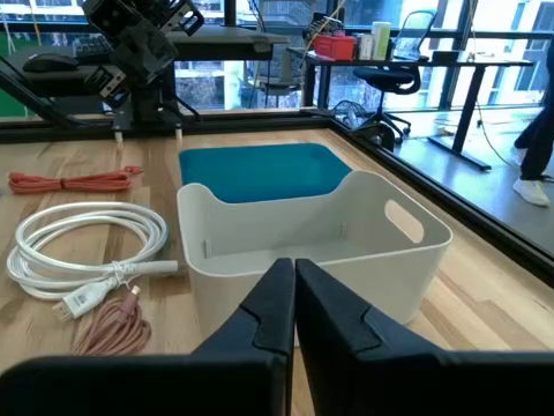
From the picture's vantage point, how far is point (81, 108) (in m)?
0.944

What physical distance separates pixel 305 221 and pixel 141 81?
308mm

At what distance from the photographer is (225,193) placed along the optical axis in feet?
1.556

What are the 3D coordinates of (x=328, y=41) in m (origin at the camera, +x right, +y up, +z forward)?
(0.319, 1.044, 2.351)

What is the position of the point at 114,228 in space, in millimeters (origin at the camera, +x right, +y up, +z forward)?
(-180, -22, 408)

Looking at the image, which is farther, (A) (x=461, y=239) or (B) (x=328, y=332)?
(A) (x=461, y=239)

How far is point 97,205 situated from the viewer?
415mm

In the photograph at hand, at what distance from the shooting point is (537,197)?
2521 mm

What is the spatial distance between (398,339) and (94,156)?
24.54 inches

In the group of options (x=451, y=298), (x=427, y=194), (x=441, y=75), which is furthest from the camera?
(x=441, y=75)

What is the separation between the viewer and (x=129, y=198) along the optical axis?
0.471 meters

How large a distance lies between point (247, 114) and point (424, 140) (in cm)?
317.4

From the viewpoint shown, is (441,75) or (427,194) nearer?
(427,194)

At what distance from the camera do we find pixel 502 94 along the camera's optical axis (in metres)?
4.182

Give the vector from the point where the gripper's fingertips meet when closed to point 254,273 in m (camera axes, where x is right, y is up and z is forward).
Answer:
(-0.020, -0.020, 0.113)

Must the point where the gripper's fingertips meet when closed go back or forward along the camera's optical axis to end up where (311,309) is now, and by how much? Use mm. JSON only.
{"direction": "back", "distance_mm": 27}

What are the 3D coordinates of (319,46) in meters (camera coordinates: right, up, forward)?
(0.272, 1.049, 2.446)

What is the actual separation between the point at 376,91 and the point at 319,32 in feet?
4.427

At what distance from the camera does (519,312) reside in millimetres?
325

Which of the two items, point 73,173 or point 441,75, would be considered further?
point 441,75

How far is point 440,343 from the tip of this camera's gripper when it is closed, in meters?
0.232

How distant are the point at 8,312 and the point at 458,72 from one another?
4.668 metres

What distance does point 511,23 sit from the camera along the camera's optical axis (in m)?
4.192

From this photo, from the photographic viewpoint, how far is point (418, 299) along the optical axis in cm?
28.6

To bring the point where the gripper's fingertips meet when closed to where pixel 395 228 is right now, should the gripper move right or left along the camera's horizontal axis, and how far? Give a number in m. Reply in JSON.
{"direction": "right", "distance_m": 0.101}

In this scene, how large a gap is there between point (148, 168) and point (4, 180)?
0.634 ft

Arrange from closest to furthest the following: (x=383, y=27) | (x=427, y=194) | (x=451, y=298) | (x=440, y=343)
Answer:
1. (x=440, y=343)
2. (x=451, y=298)
3. (x=427, y=194)
4. (x=383, y=27)
